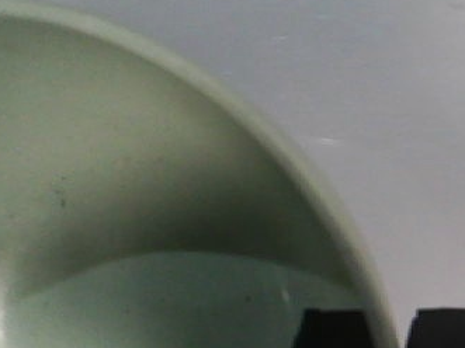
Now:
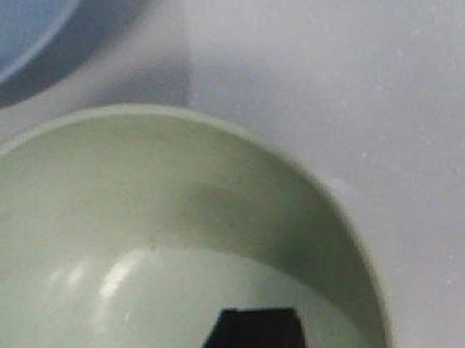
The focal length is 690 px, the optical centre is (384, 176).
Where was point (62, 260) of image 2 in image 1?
out of view
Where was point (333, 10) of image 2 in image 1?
out of view
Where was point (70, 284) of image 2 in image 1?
out of view
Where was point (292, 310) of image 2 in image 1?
on the gripper
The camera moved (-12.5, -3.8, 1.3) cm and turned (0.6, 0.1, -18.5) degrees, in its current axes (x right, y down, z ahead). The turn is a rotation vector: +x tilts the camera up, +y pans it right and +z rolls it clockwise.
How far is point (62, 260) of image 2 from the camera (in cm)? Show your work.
Match in image 1: out of view, so can't triangulate
Depth ≈ 20.3 cm
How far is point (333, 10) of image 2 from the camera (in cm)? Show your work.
Match in image 1: out of view, so can't triangulate
Depth ≈ 23.0 cm
